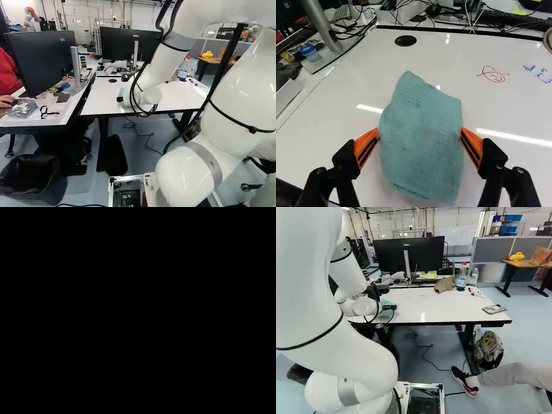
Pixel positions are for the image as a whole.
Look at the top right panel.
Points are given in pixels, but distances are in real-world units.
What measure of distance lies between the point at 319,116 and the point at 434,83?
0.911ft

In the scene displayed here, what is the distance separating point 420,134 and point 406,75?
118mm

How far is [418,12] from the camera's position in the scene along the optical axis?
0.53m

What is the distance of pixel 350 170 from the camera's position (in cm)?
10.9

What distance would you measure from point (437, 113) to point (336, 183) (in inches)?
6.31

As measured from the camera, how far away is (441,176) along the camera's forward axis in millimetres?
144

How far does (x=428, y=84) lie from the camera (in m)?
0.22

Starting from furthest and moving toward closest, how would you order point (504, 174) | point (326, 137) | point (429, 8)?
point (429, 8), point (326, 137), point (504, 174)

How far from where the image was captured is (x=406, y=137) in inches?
6.52

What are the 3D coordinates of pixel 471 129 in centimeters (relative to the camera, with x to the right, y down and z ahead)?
(10.7, 4.4, 20.5)

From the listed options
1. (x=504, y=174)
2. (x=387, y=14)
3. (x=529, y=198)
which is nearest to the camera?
(x=529, y=198)

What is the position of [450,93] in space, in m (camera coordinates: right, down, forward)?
(0.081, -0.034, 0.257)

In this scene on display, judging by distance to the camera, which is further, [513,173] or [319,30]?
[319,30]

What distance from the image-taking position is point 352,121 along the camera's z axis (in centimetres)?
21.6

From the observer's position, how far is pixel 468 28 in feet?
1.47

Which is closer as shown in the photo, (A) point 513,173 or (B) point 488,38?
(A) point 513,173

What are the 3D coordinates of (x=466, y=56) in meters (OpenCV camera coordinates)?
(0.164, -0.171, 0.343)

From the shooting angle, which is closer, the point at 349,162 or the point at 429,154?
the point at 349,162

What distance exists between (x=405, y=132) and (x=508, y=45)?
0.49 m

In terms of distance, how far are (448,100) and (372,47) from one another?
35.2 centimetres

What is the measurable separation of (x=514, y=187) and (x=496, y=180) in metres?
0.03

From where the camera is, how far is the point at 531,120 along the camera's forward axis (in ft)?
0.69

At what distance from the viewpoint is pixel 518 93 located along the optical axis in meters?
0.25
